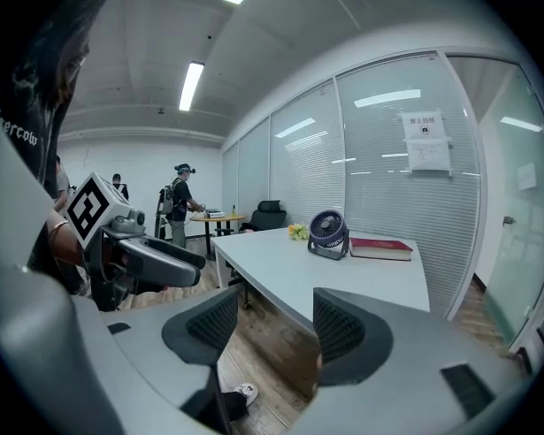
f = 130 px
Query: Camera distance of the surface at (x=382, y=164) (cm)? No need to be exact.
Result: 86 cm
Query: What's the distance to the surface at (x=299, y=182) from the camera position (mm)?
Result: 1528 mm
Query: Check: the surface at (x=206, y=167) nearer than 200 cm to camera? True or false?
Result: False
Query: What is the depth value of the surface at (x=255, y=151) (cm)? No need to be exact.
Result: 224 cm
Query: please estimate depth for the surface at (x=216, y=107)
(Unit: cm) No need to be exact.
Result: 281 cm
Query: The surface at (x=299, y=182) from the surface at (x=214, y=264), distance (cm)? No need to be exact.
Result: 185 cm
